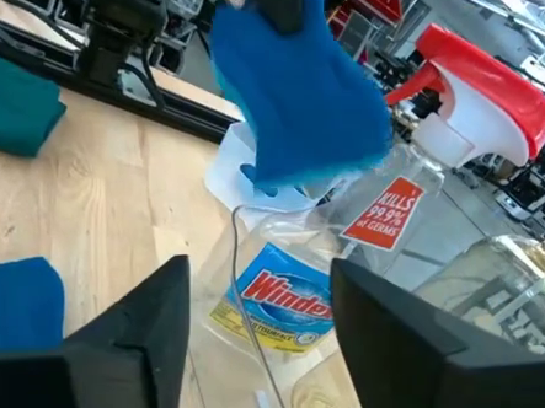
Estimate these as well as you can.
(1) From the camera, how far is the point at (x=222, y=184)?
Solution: It's 19.2 in away.
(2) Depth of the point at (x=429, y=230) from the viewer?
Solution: Its depth is about 144.9 in.
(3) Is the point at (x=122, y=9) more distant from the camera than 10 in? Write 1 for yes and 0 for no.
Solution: 1
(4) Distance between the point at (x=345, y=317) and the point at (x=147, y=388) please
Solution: 2.0 in
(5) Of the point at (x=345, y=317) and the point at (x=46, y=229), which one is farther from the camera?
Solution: The point at (x=46, y=229) is the more distant one.
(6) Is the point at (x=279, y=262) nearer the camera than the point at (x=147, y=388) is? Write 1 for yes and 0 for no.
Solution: 0
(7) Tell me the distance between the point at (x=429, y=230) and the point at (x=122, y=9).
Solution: About 142.8 in apart.
